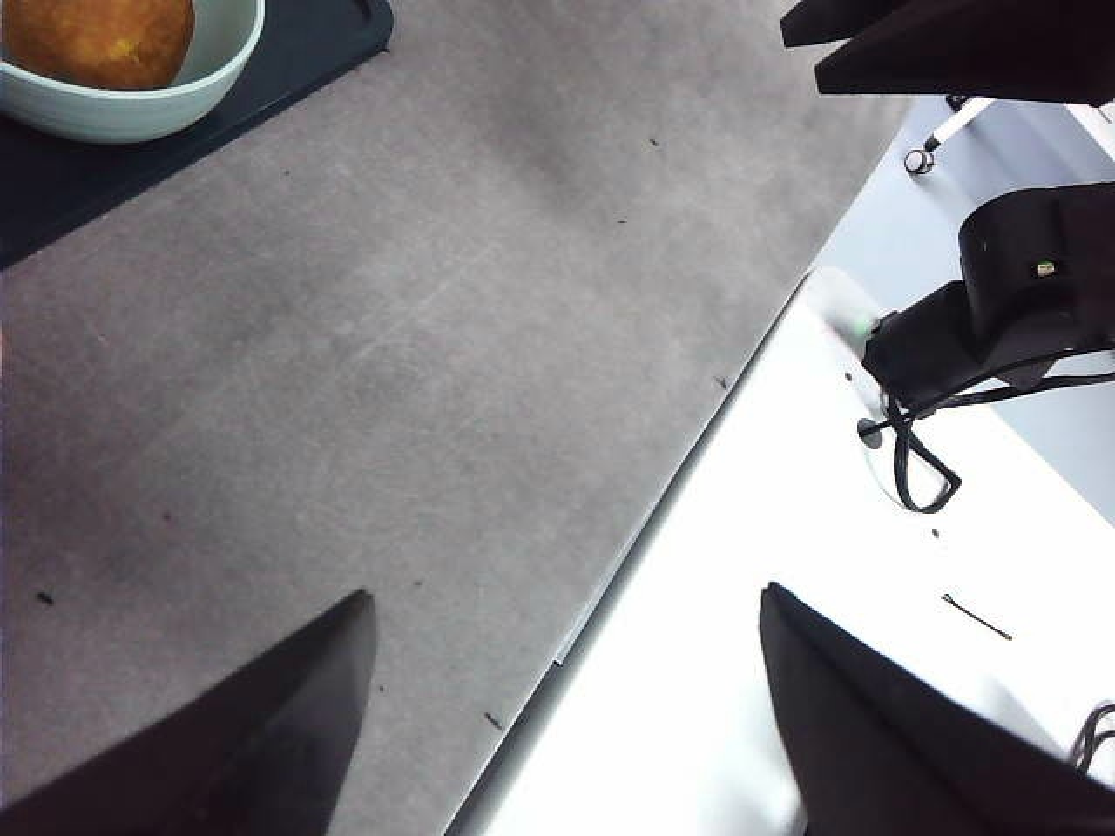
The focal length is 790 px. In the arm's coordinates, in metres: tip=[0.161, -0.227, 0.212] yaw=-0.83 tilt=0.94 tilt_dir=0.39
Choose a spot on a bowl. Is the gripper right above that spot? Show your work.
Bowl: pixel (87, 114)
Going straight down, the gripper lands at: (338, 749)
Offset right in the image ≈ -0.122 m
Offset up in the image ≈ 0.191 m
Image right, in the arm's axes = (cos(yaw), sin(yaw)) = (cos(-0.83), sin(-0.83)) = (0.675, -0.738)
Image up, in the arm's axes = (-sin(yaw), cos(yaw)) = (0.738, 0.675)
Move = offset right · image right + offset up · image up = -0.122 · (0.675, -0.738) + 0.191 · (0.738, 0.675) = (0.059, 0.219) m
Goal = tip + move = (0.161, -0.227) + (0.059, 0.219) = (0.220, -0.008) m
Distance to move = √(0.059² + 0.219²) = 0.227 m
Lined up (within 0.02 m)? 0.227 ≥ 0.02, so no
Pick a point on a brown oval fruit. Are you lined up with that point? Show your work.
Brown oval fruit: pixel (114, 44)
Going straight down, the gripper lands at: (338, 749)
Offset right in the image ≈ -0.124 m
Offset up in the image ≈ 0.234 m
Image right, in the arm's axes = (cos(yaw), sin(yaw)) = (cos(-0.83), sin(-0.83)) = (0.675, -0.738)
Image up, in the arm's axes = (-sin(yaw), cos(yaw)) = (0.738, 0.675)
Move = offset right · image right + offset up · image up = -0.124 · (0.675, -0.738) + 0.234 · (0.738, 0.675) = (0.089, 0.249) m
Goal = tip + move = (0.161, -0.227) + (0.089, 0.249) = (0.250, 0.022) m
Distance to move = √(0.089² + 0.249²) = 0.264 m
Lined up (within 0.02 m)? 0.264 ≥ 0.02, so no
